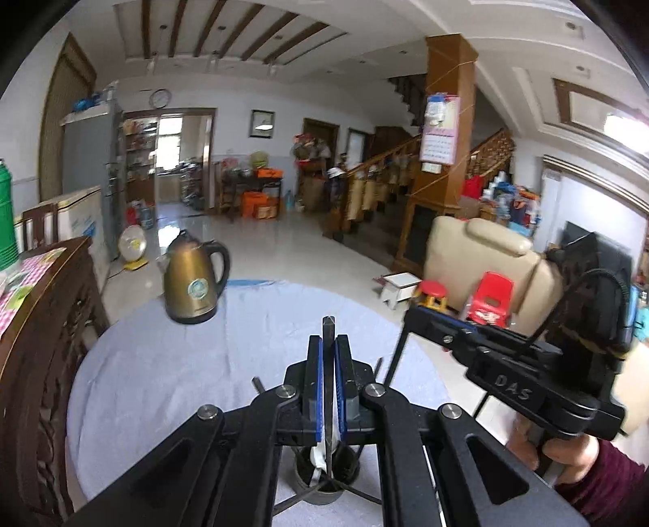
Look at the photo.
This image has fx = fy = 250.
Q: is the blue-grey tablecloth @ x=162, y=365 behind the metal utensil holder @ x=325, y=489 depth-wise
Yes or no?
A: yes
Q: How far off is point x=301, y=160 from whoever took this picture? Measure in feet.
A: Roughly 15.8 feet.
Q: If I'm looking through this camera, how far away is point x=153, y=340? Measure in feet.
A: It's 1.7 feet away.
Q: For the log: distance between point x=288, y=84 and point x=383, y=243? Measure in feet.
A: Around 12.5 feet, point to point.
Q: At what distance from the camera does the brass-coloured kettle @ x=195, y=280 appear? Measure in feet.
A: Roughly 1.9 feet from the viewpoint.
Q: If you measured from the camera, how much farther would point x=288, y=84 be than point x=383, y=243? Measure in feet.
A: Roughly 2.6 feet farther from the camera.
